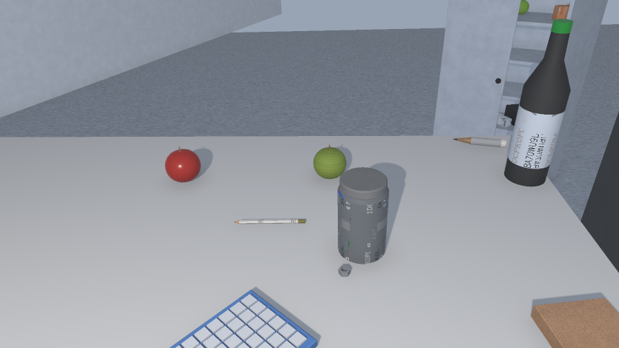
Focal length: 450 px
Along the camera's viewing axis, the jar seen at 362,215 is 636 mm out.
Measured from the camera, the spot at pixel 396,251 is 713 mm away.
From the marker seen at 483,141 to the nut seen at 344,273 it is 521 mm.
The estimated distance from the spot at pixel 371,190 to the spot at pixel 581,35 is 1724 mm.
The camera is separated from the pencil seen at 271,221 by 784 mm.
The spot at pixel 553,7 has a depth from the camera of 2198 mm.
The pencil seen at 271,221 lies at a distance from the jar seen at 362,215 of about 207 mm.
